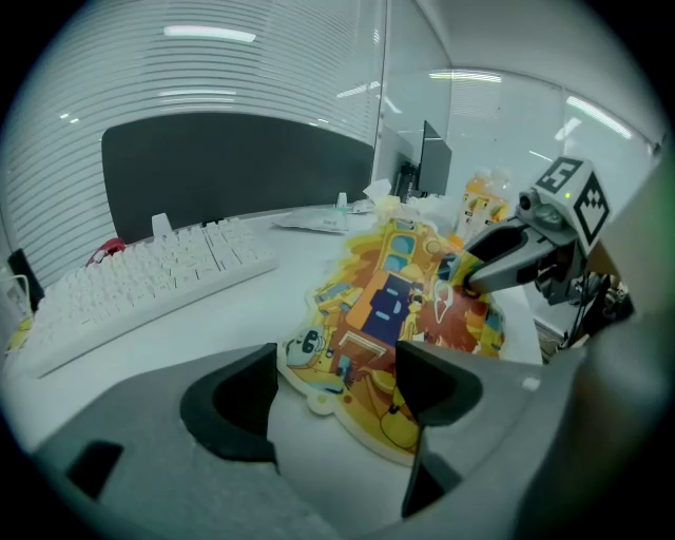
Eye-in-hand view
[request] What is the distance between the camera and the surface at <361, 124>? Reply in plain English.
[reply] The surface at <361, 124> appears at a camera distance of 503 mm.
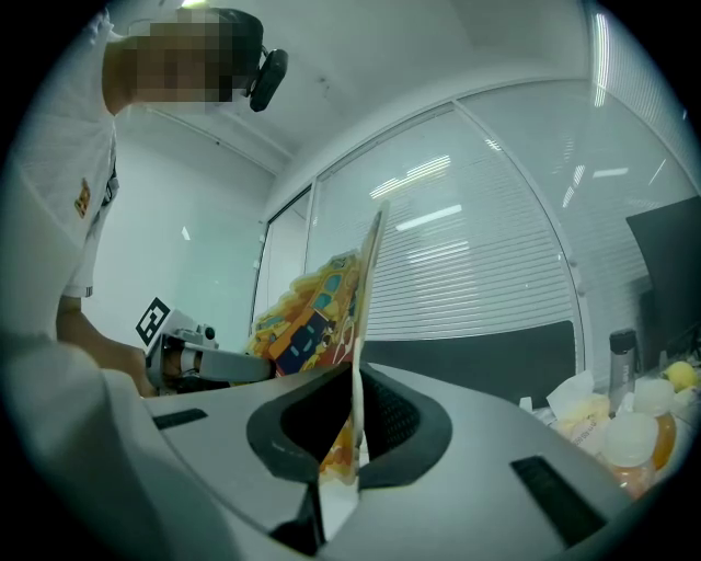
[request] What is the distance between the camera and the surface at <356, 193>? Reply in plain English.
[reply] The surface at <356, 193> appears at a camera distance of 995 mm.
